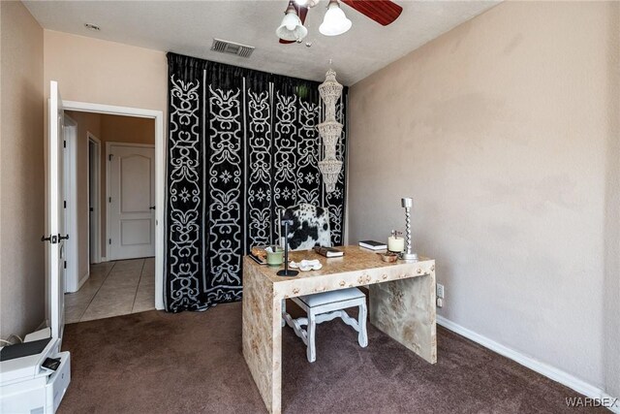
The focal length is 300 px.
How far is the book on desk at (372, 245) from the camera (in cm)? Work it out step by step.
Opposite edges: (358, 242), (386, 248)
Physical size: about 23.3 cm
Apparent size = sqrt((386 - 358)^2 + (248 - 242)^2) = 29 px
Distance = focal length * physical size / apparent size = 300 * 23.3 / 29 = 241.0 cm
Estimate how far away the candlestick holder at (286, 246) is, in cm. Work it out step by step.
Opposite edges: (288, 220), (283, 276)
Physical size: about 32.2 cm
Apparent size = sqrt((288 - 283)^2 + (276 - 220)^2) = 56 px
Distance = focal length * physical size / apparent size = 300 * 32.2 / 56 = 172.5 cm
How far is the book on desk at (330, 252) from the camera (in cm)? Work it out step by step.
Opposite edges: (313, 249), (344, 253)
Physical size: about 22.7 cm
Apparent size = sqrt((344 - 313)^2 + (253 - 249)^2) = 31 px
Distance = focal length * physical size / apparent size = 300 * 22.7 / 31 = 219.7 cm
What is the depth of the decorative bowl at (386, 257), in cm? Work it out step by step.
Opposite edges: (377, 254), (398, 257)
Physical size: about 13.9 cm
Apparent size = sqrt((398 - 377)^2 + (257 - 254)^2) = 21 px
Distance = focal length * physical size / apparent size = 300 * 13.9 / 21 = 198.6 cm
